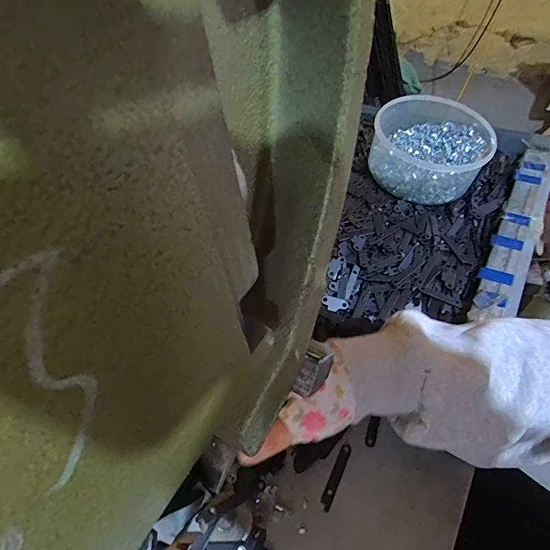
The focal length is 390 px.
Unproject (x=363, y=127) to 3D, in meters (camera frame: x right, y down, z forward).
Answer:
(0.142, -0.236, 0.622)

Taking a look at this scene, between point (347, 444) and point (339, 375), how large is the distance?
10.5 cm

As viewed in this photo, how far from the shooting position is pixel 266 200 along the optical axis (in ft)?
0.499

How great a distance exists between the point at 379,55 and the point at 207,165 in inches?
72.14

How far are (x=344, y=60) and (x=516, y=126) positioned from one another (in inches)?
98.54

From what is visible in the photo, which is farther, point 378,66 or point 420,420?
point 378,66

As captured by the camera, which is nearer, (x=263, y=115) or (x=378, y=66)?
(x=263, y=115)

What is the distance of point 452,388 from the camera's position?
261 mm

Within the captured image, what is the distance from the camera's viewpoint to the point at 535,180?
0.515 m

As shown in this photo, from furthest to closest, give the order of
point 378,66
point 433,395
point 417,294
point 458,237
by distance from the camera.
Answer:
point 378,66
point 458,237
point 417,294
point 433,395

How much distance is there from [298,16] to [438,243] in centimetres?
39.4

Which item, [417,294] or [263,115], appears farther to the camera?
[417,294]

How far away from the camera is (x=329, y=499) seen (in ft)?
1.026

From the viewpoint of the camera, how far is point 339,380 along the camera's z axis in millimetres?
267

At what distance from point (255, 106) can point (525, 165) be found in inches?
21.27

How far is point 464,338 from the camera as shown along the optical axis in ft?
0.973

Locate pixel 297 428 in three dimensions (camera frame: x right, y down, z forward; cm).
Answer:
(1.6, 10.5, 26.5)

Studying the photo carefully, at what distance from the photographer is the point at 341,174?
139mm

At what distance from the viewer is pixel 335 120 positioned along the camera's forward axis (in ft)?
0.421

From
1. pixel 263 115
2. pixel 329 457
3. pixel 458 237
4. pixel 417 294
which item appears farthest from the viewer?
pixel 458 237

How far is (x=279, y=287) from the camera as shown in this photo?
0.157 meters

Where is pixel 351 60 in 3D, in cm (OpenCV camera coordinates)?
(2.3, -6.5, 11.8)

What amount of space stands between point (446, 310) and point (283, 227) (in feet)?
1.039
